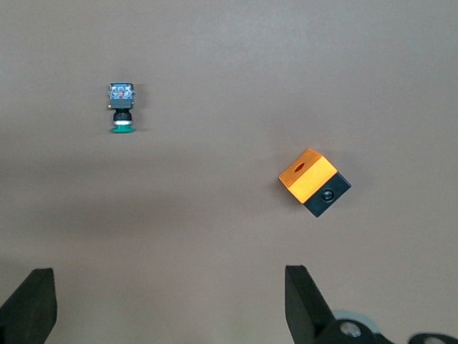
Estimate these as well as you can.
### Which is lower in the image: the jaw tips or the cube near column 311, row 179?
The jaw tips

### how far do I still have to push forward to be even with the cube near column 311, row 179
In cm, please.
About 40.5 centimeters

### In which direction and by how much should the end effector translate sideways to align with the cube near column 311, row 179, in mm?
Right 185 millimeters

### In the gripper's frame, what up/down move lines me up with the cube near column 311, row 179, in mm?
Down 59 millimeters

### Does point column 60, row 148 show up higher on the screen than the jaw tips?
Yes

